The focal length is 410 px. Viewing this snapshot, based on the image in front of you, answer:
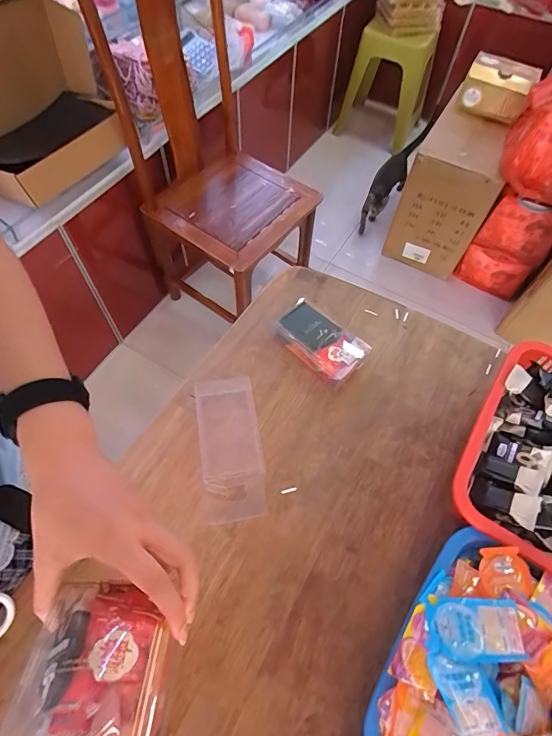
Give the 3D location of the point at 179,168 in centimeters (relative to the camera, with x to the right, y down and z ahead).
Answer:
(-29.3, -60.8, 124.1)

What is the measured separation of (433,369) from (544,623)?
1.222 ft

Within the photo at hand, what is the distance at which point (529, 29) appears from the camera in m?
1.677

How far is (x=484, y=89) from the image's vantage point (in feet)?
4.775

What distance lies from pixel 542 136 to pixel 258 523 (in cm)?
150.7

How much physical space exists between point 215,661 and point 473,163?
1563mm

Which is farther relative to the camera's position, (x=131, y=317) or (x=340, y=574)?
(x=131, y=317)

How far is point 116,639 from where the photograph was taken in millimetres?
242

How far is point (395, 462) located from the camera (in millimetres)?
604

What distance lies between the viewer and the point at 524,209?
4.588 ft

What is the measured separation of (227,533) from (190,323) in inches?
46.99

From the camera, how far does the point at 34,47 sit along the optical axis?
103.6 cm

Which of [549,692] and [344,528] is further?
[344,528]

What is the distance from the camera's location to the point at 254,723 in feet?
1.482

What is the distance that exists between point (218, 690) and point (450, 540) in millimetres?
313

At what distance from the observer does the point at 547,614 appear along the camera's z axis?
1.349ft

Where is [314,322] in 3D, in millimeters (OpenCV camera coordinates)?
(62, -72, 655)

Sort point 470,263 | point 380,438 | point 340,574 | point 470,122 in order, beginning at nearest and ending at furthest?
point 340,574 < point 380,438 < point 470,122 < point 470,263

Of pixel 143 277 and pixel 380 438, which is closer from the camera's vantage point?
pixel 380 438

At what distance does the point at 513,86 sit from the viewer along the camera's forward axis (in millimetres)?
1384

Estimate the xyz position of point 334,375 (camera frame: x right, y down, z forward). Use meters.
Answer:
(0.089, 0.011, 0.622)

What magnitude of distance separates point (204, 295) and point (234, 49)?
2.615ft

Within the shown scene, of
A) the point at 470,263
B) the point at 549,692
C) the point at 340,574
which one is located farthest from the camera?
the point at 470,263
